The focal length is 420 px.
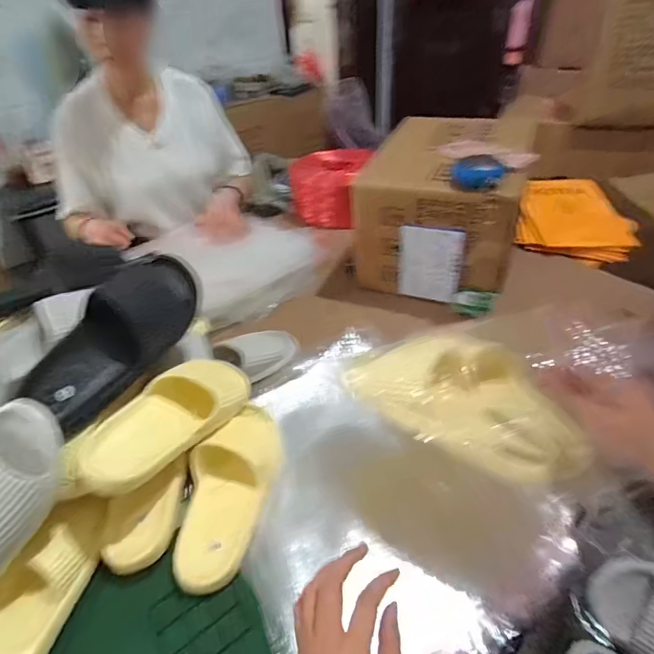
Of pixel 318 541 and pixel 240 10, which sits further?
pixel 240 10

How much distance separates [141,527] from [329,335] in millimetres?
407

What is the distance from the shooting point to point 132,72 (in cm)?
88.9

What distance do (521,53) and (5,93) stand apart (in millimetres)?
2567

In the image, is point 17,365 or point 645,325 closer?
point 17,365

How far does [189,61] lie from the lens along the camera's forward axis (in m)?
2.110

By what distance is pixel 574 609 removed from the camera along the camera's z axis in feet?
1.711

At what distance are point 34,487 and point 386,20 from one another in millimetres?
2791

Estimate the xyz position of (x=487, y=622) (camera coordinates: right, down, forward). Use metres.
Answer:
(0.165, 0.303, 0.428)

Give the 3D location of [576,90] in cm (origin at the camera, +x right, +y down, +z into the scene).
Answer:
(85.5, -81.0, 142.6)

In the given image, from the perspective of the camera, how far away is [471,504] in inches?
19.51

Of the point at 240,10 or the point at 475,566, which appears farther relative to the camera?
the point at 240,10

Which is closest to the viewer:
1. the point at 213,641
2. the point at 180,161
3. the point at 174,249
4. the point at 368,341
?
the point at 213,641

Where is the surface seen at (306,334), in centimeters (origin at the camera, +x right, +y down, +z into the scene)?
(-3.8, 1.3, 76.8)

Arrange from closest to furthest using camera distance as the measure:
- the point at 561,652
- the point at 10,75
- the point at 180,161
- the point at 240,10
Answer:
the point at 561,652
the point at 180,161
the point at 10,75
the point at 240,10

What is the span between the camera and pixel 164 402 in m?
0.537

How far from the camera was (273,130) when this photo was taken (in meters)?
2.026

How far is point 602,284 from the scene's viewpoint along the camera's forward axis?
2.598 feet

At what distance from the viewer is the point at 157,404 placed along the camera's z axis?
53.2 centimetres

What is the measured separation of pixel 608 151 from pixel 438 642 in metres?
1.605

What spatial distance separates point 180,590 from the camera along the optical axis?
46.9cm

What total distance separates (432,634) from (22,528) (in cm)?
42.9

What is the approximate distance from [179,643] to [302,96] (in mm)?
2105
